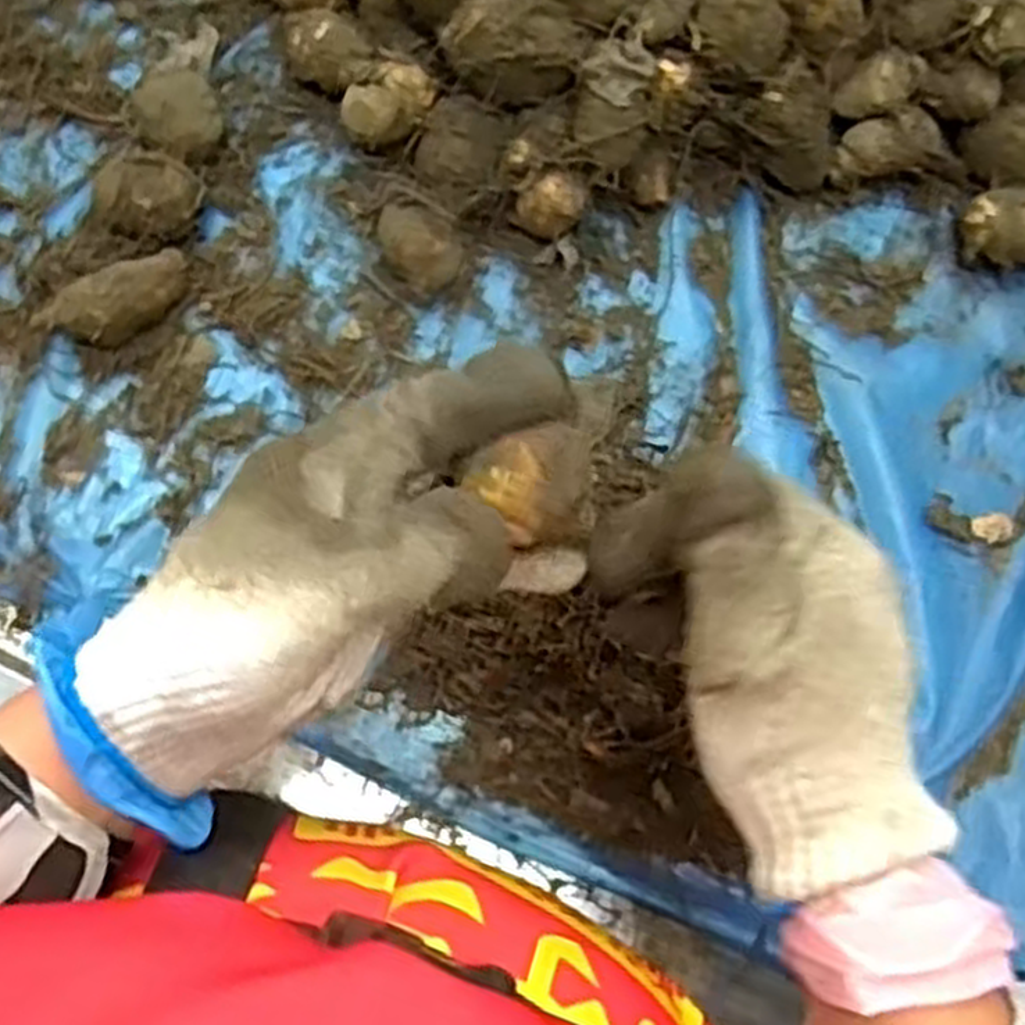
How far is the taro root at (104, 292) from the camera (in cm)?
49.5
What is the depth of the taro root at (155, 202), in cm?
50.8
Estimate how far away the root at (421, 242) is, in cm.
50.7
